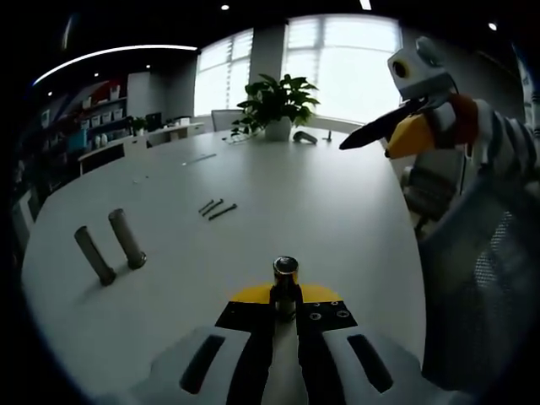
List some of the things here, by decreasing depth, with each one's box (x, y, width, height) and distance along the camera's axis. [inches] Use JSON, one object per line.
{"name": "office chair", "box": [211, 110, 32, 22], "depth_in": 60.7}
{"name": "green potted plant", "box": [231, 74, 89, 67], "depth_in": 30.1}

